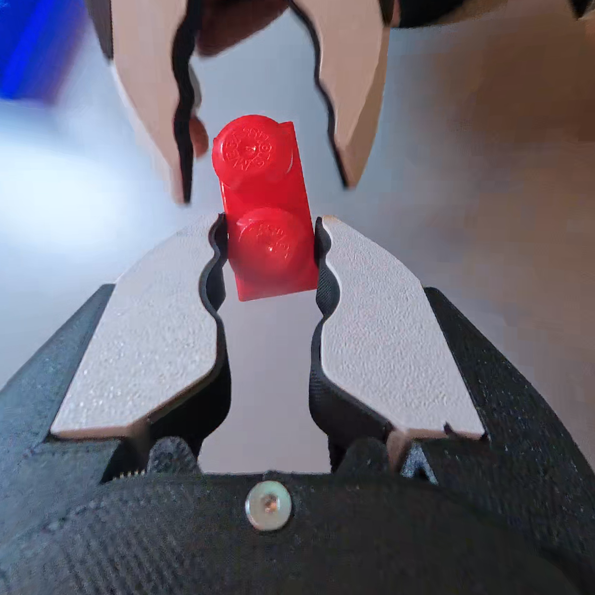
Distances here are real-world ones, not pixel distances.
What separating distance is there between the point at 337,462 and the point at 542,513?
16.6cm

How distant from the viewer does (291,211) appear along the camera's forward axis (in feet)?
0.414

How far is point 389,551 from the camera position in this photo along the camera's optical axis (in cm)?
5.2

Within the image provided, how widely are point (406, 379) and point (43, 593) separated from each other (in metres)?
0.060

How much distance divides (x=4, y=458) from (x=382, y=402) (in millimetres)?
61

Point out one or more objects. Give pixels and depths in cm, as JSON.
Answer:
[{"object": "red two-stud mega block", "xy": [254, 155], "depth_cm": 11.6}, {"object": "grey table", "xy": [14, 234], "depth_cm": 28.3}]

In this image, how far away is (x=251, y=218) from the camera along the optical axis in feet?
0.380

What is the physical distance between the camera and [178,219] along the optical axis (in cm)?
25.5

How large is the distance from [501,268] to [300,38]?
20.5cm

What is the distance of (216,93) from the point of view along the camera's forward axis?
10.27 inches

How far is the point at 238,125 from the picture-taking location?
0.116 m

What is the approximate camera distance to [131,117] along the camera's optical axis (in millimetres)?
129

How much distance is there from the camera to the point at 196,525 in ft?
0.169

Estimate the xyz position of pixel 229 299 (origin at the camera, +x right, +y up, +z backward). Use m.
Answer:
(-0.045, 0.001, -0.241)

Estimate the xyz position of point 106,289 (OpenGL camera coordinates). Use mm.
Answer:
(-48, 3, -91)
